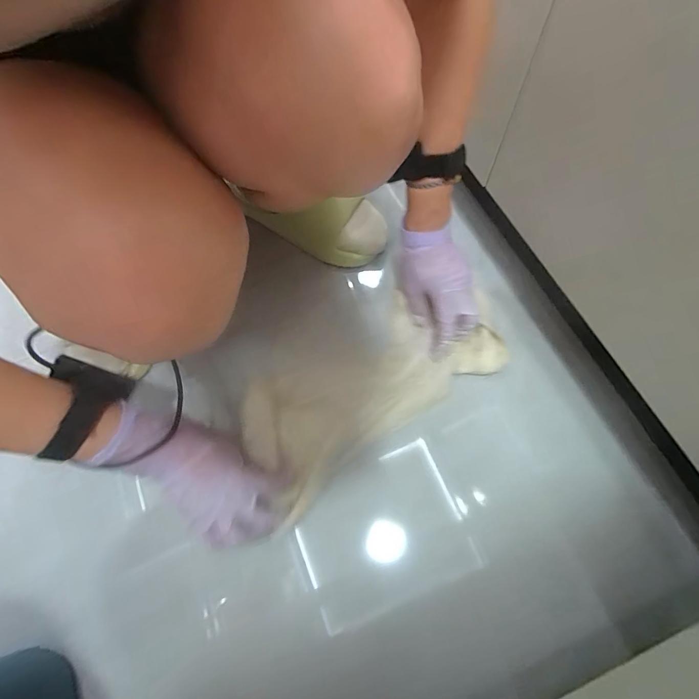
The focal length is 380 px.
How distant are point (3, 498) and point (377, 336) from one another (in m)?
0.488

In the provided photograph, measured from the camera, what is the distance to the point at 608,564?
38.7cm

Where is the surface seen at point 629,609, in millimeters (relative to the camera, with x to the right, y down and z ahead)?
(268, 248, 365)

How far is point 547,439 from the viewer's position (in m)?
0.449

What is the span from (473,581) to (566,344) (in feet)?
1.009

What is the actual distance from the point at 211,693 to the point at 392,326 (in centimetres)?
44.0

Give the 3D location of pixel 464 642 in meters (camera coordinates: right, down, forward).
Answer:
(0.122, 0.311, 0.404)

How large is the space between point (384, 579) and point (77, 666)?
32.5cm

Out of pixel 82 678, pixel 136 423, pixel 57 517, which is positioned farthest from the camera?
pixel 57 517

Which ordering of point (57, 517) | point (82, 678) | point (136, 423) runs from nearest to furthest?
point (136, 423) → point (82, 678) → point (57, 517)

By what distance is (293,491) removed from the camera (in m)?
0.408

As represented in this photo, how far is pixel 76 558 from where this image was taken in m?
0.421

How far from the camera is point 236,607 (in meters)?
0.427

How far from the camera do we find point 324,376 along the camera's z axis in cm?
49.3

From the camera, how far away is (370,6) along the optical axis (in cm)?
17.8

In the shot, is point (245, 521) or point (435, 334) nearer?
point (245, 521)

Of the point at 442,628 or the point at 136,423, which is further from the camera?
the point at 442,628

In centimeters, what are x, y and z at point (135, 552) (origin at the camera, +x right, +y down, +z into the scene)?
(-23.9, 22.7, 42.6)

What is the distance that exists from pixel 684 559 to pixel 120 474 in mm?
610

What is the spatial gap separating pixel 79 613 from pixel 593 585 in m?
0.529

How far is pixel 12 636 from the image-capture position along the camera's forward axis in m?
0.386

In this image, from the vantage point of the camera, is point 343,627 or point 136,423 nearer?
point 136,423

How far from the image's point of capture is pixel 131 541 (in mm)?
430
